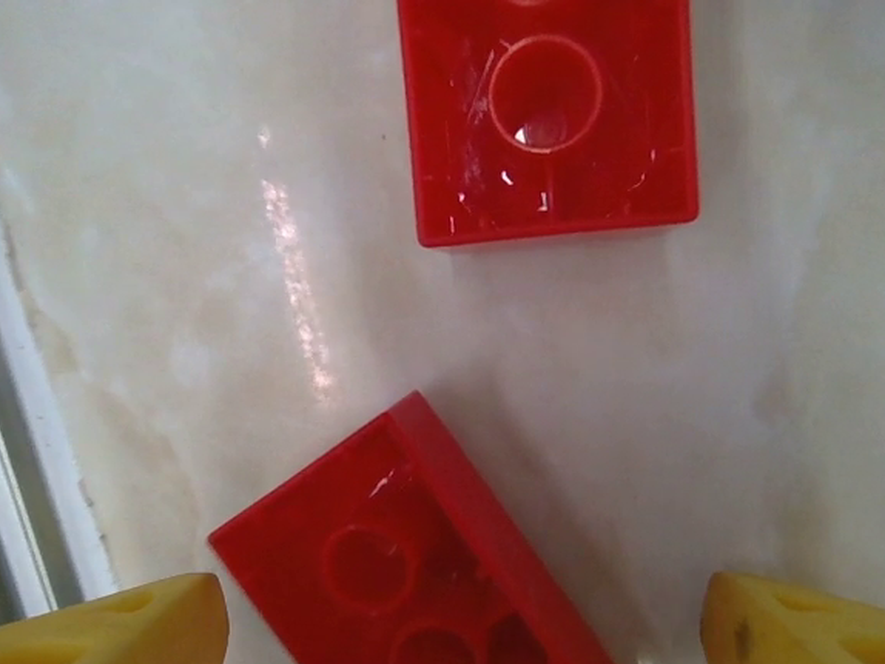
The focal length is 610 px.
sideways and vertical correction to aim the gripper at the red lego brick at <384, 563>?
1.1 cm left, 1.4 cm up
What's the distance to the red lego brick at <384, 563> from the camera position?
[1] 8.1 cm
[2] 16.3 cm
1
